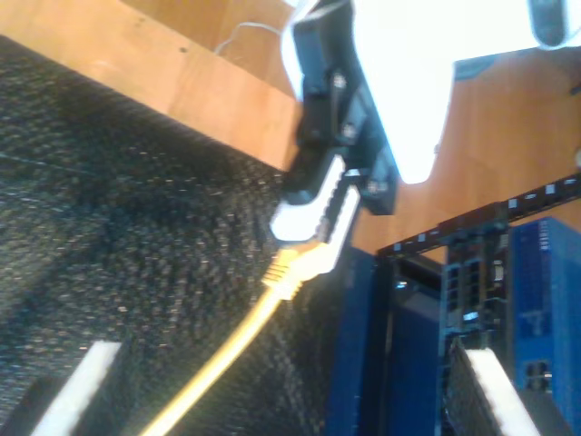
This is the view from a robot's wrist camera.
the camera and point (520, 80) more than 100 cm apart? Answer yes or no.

yes

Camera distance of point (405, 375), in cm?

Looks like 70.4 cm.

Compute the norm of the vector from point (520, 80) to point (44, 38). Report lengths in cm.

About 245.2 cm apart.

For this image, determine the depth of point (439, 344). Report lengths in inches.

23.4 in or so.

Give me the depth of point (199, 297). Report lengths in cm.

The depth is 55.9 cm.

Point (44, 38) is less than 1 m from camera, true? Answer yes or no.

yes

